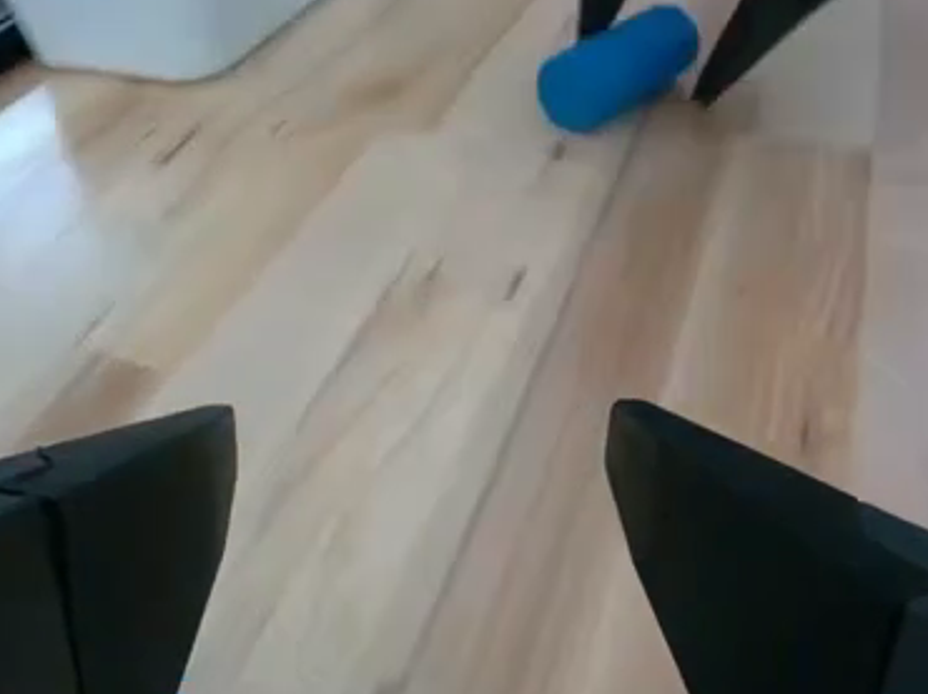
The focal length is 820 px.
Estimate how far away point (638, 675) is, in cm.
16.0
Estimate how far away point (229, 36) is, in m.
0.39
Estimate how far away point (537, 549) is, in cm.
18.3
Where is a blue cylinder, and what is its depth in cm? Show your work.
Pixel: (615, 66)
Edge pixels: (599, 30), (639, 105)
Apparent size = sqrt((639 - 599)^2 + (105 - 30)^2) = 85 px
True size: about 3.3 cm
Depth = focal length * true size / apparent size = 820 * 3.3 / 85 = 31.8 cm
